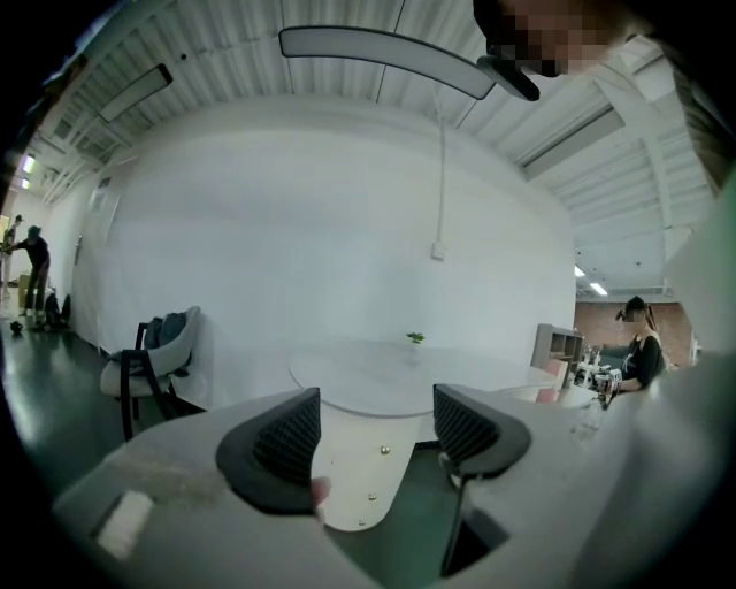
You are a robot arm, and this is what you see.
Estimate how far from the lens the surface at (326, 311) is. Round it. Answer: 0.85 m
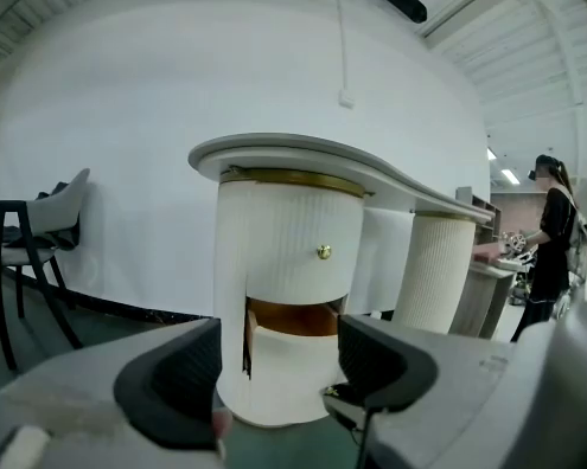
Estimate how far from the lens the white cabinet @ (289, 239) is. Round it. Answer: 0.30 m
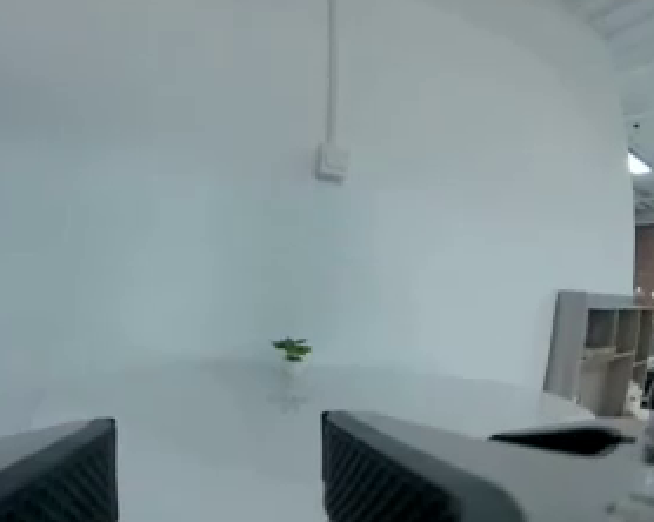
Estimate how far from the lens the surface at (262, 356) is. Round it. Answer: 0.90 m
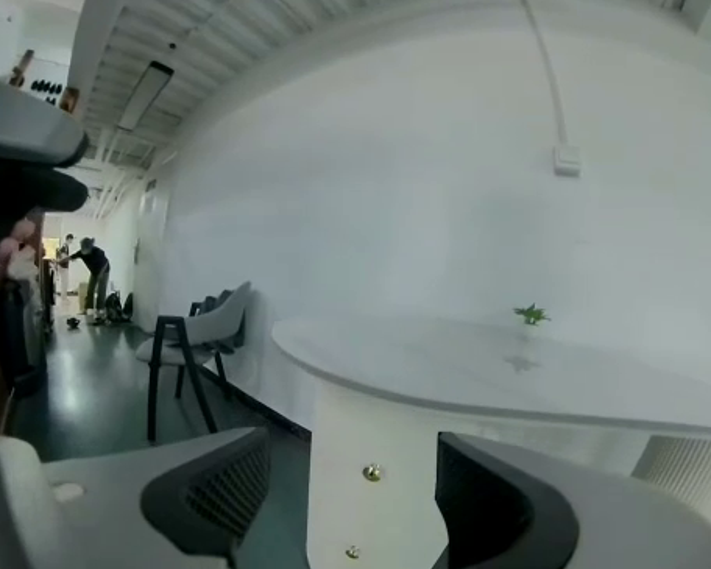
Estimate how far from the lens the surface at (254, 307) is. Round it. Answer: 1.18 m
